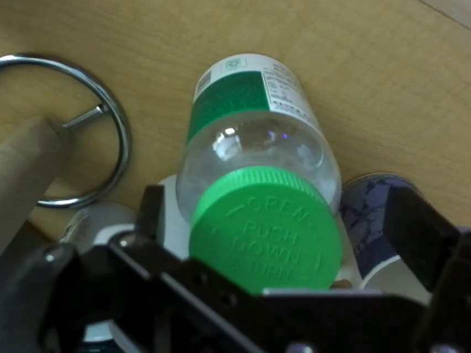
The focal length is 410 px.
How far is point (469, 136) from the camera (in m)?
0.309
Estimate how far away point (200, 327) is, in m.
0.082
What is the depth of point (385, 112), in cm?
30.1
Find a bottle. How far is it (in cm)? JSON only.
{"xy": [259, 183], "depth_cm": 14.7}
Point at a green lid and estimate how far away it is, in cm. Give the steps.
Pixel: (264, 237)
Opposite edges: (191, 235), (336, 224)
Apparent span = √((336 - 191)² + (235 - 224)²) = 145 px
Real span ≈ 5.4 cm
Depth = focal length × real span / apparent span = 410 × 5.4 / 145 = 15.3 cm
